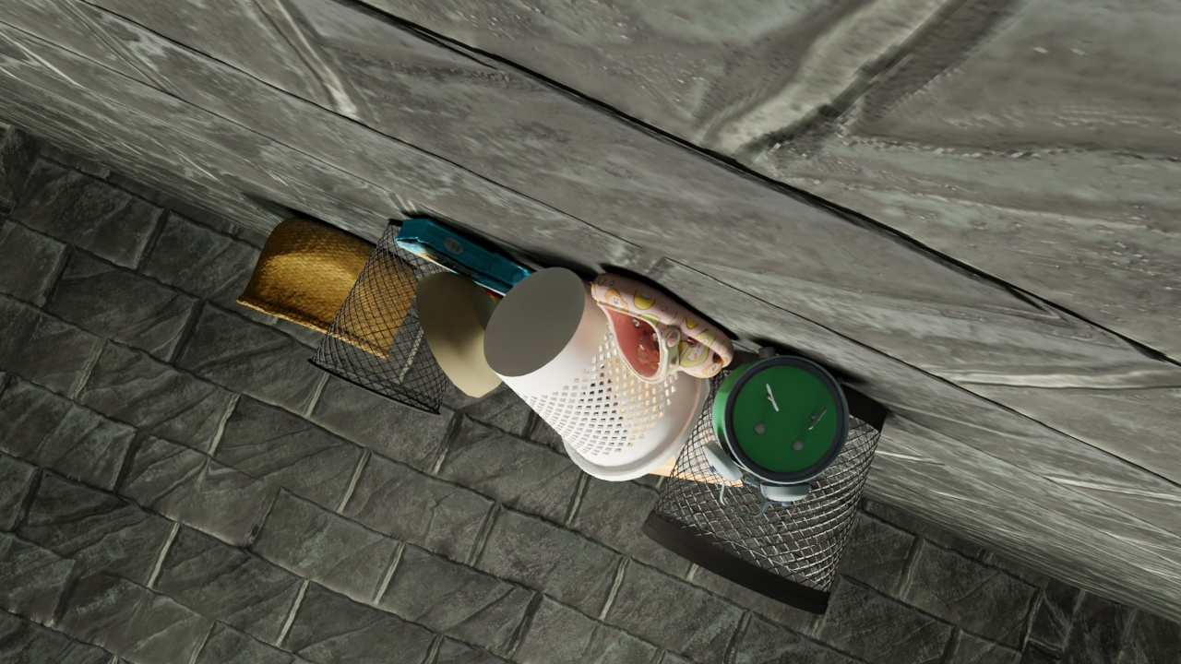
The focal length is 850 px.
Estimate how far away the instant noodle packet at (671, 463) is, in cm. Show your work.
Endpoints: (746, 352), (657, 477)
Actual size ≈ 20.0 cm
Size in pixels = √((746 - 657)² + (477 - 352)²) = 153 px
Depth = focal length · actual size / size in pixels = 850 · 20.0 / 153 = 111.1 cm
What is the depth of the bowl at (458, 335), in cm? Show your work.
Endpoints: (459, 274), (467, 395)
Actual size ≈ 13.8 cm
Size in pixels = √((467 - 459)² + (395 - 274)²) = 121 px
Depth = focal length · actual size / size in pixels = 850 · 13.8 / 121 = 96.9 cm
